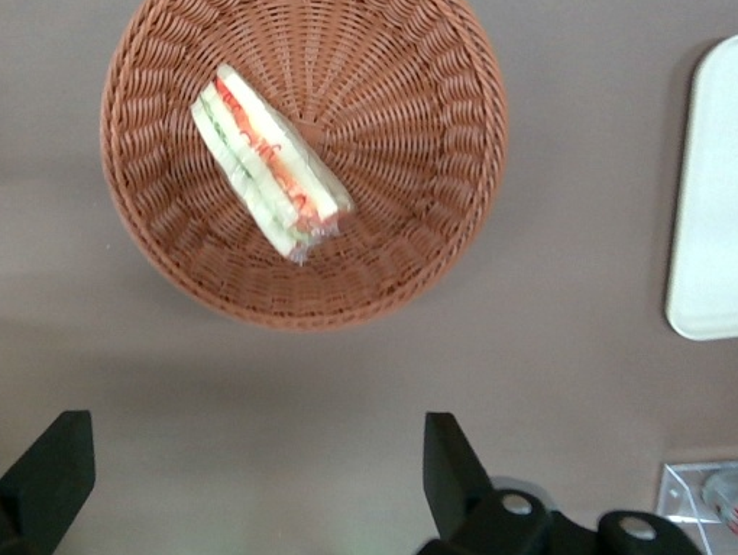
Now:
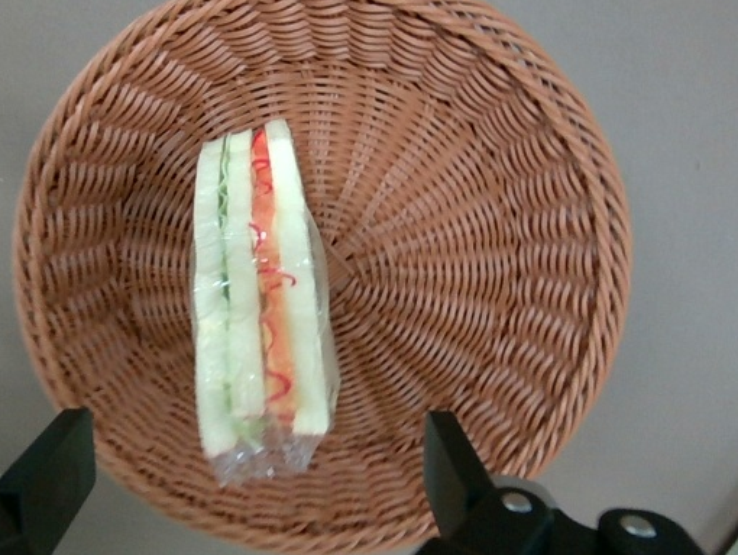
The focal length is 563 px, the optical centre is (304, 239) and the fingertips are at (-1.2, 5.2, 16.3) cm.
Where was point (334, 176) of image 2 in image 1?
[296, 68]
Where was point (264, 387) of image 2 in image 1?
[293, 206]
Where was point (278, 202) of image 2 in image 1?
[247, 110]
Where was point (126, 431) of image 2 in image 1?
[253, 297]
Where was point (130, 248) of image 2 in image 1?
[190, 196]
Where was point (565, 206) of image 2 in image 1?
[452, 49]
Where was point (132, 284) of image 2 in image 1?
[204, 216]
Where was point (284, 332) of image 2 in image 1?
[287, 173]
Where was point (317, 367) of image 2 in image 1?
[314, 179]
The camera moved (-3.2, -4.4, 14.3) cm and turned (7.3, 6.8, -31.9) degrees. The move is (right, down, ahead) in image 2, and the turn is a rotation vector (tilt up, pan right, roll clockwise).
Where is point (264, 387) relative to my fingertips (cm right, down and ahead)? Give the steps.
In image 1: (293, 206)
Lens distortion: small
With the camera's turn undone = (293, 206) rotated by (-7.3, -6.8, 31.9) degrees = (229, 255)
Parallax in y = 255 - 387 = -132 px
Pixels from centre = 255 - 239 = 16 px
Depth = (focal length * move down - pixels from centre * move ahead) / parallax = (563 * (-4.4) - 16 * 14.3) / (-132) = (-2477.2 - 228.8) / (-132) = -2706 / (-132) = 20.5 cm
Right of the camera = (x - centre x) * depth / focal length = (264 - 304) * 20.5 / 563 = -1.5 cm
Down from the camera = (y - centre y) * depth / focal length = (387 - 239) * 20.5 / 563 = 5.4 cm
From the fingertips = (right, down, depth) - fingertips = (-1.5, 5.4, 20.5) - (-1.2, 5.2, 16.3) = (-0.3, 0.2, 4.2) cm
If I closed now, would that point be between the fingertips? no
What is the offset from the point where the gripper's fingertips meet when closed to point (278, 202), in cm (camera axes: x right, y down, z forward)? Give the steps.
In image 1: (247, 110)
Lens distortion: small
With the camera's turn undone = (247, 110) rotated by (-7.3, -6.8, 31.9) degrees = (241, 151)
Parallax in y = 151 - 202 = -51 px
Pixels from centre = 151 - 239 = -88 px
Depth = (focal length * move down - pixels from centre * move ahead) / parallax = (563 * (-4.4) - (-88) * 14.3) / (-51) = (-2477.2 - (-1258.4)) / (-51) = -1218.8 / (-51) = 23.9 cm
Right of the camera = (x - centre x) * depth / focal length = (278 - 304) * 23.9 / 563 = -1.1 cm
Down from the camera = (y - centre y) * depth / focal length = (202 - 239) * 23.9 / 563 = -1.6 cm
From the fingertips = (right, down, depth) - fingertips = (-1.1, -1.6, 23.9) - (-1.2, 5.2, 16.3) = (0.1, -6.8, 7.6) cm
If I closed now, would that point be between the fingertips? no
